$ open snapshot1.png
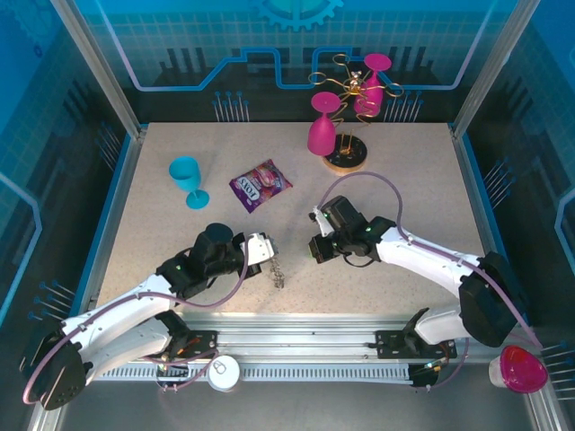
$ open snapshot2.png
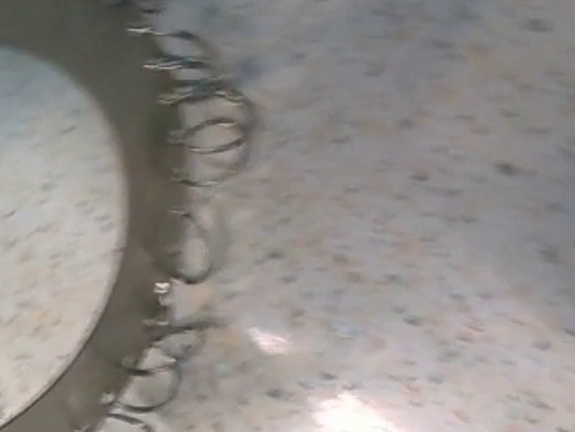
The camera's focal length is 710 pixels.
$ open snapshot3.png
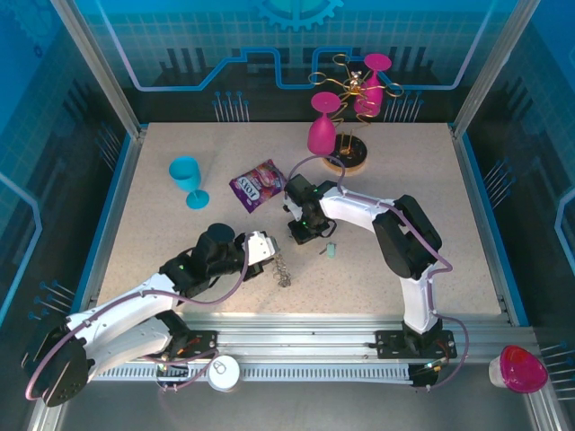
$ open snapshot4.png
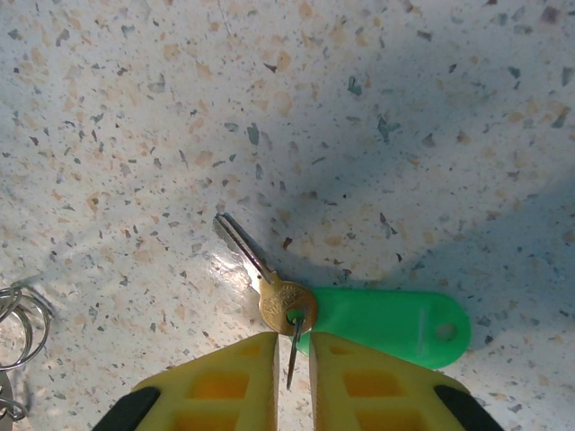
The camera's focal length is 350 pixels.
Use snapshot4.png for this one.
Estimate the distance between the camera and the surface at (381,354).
76 mm.
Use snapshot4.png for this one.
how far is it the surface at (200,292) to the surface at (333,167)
53 mm.
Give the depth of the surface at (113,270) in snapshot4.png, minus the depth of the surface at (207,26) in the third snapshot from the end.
-116 mm.
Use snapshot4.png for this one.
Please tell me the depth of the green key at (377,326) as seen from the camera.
94 mm.
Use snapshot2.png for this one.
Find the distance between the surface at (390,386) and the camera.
187 mm.
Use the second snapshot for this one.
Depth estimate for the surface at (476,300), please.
177 mm.
